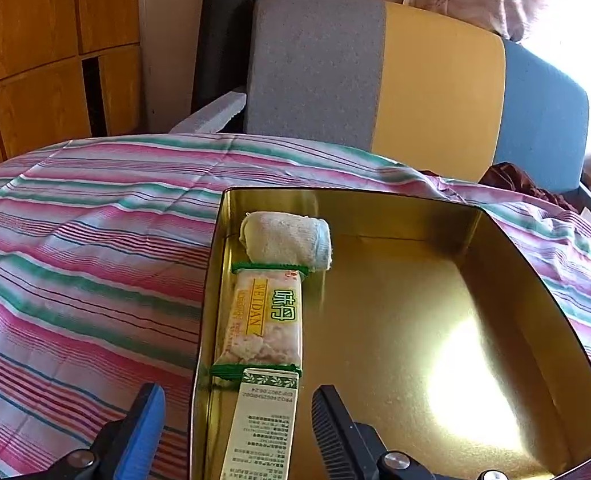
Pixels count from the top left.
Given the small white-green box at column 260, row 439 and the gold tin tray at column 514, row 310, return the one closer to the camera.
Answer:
The small white-green box.
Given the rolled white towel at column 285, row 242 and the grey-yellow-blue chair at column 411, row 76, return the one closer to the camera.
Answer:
The rolled white towel.
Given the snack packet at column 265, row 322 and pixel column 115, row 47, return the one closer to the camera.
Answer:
The snack packet at column 265, row 322.
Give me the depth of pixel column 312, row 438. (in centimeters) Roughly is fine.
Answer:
18 cm.
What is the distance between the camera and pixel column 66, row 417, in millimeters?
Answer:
162 mm.
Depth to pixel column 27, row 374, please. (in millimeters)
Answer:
180 mm.
